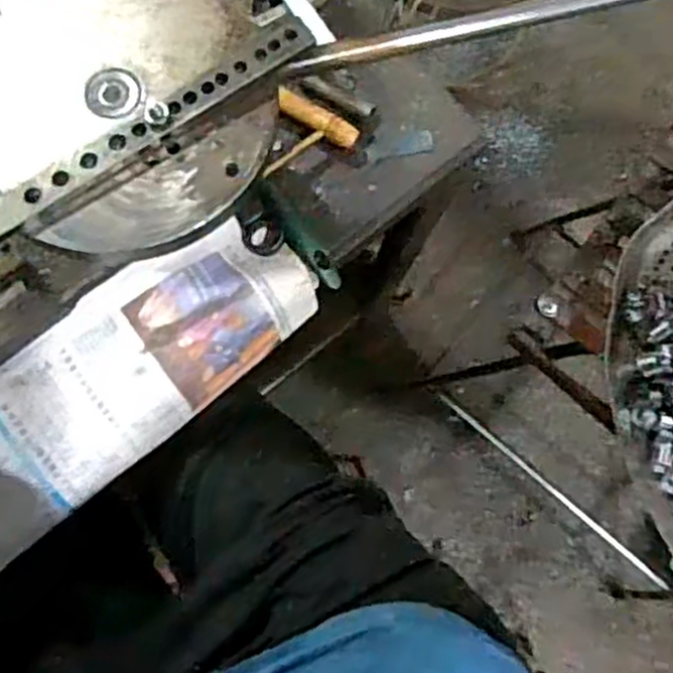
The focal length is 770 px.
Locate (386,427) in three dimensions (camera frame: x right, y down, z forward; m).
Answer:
(0.078, 0.140, 1.271)

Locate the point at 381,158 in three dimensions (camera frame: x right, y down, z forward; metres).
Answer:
(0.034, -0.140, 0.584)

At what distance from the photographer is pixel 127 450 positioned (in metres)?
0.540

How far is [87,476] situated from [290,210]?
236mm

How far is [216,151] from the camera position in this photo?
16.92 inches

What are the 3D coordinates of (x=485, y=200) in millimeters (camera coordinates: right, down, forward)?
(266, -250, 1375)

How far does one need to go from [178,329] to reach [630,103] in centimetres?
109.5

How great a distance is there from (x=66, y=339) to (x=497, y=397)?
2.899 ft

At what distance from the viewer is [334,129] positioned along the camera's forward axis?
56.9 cm

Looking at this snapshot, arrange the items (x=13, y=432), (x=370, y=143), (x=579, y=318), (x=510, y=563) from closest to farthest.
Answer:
1. (x=13, y=432)
2. (x=370, y=143)
3. (x=579, y=318)
4. (x=510, y=563)

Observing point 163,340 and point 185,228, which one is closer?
point 185,228

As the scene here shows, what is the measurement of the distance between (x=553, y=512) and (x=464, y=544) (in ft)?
0.490

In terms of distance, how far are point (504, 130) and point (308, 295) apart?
0.944 m

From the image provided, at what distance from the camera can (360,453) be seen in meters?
1.262

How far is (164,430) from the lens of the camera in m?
0.551

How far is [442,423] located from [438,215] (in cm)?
36.5

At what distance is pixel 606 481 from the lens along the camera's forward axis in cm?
124.0

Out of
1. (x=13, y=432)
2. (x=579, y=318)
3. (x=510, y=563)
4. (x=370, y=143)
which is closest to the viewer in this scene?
(x=13, y=432)

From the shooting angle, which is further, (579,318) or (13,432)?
(579,318)

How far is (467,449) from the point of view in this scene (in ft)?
4.170

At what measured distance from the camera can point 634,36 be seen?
1290 mm

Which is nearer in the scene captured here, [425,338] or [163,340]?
[163,340]

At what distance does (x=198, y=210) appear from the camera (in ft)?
1.402
